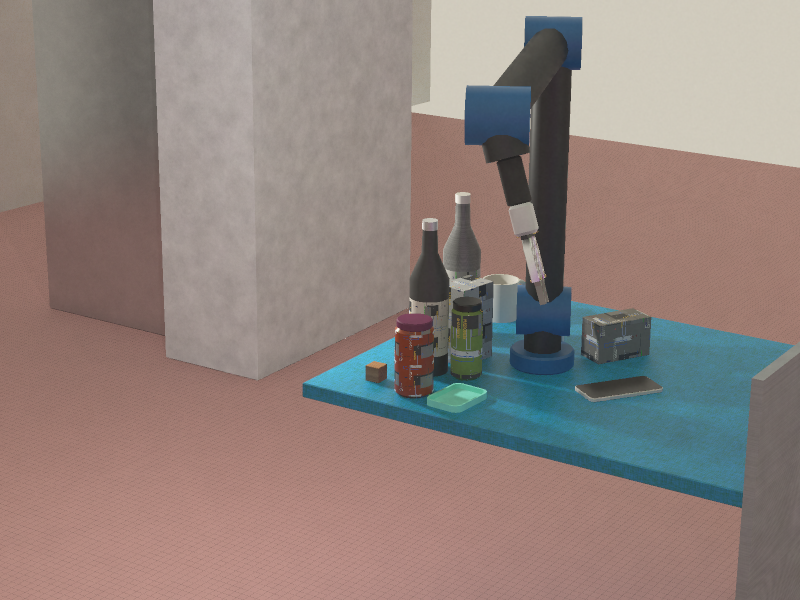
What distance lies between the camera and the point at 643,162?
7.723m

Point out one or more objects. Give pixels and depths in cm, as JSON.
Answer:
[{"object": "jar", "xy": [466, 338], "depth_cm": 328.2}, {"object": "block", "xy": [376, 372], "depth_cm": 329.4}]

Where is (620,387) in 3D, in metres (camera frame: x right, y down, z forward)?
(0.414, 0.164, 3.264)

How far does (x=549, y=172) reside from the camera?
322.7cm

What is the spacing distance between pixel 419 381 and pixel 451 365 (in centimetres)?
13.0

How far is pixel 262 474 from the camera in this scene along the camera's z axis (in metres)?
4.469

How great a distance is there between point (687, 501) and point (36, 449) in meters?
1.706

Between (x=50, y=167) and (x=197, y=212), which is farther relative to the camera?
(x=50, y=167)

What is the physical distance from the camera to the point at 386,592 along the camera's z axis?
12.678 feet

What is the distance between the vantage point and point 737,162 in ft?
25.380

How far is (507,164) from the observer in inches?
110.00

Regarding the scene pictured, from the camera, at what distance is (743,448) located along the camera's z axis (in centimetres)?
301.2

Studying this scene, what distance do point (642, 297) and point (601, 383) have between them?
8.677 ft

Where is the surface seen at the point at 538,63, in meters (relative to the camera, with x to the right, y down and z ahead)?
(0.236, -0.403, 2.965)

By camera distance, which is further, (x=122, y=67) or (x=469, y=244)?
(x=122, y=67)

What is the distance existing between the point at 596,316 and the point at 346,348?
202.8 cm

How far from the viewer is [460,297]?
3.310 m

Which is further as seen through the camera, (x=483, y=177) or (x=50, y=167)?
(x=483, y=177)
